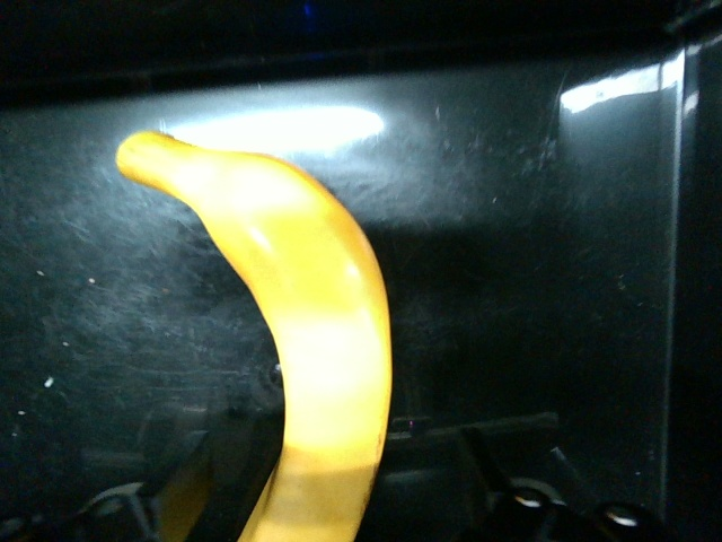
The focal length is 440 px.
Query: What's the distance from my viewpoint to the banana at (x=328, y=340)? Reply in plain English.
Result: About 126mm.
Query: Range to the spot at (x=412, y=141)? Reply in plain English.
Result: The depth is 148mm.
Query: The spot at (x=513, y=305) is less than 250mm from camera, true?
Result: Yes
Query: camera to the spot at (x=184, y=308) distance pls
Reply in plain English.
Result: Somewhere near 157mm.
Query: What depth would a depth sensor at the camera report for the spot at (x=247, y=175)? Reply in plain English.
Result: About 126mm.
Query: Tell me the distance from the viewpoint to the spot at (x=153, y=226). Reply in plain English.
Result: It's about 151mm away.
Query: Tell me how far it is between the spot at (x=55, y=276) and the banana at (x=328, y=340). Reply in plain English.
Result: It comes to 104mm.
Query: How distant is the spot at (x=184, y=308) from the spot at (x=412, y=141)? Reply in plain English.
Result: Just about 100mm.
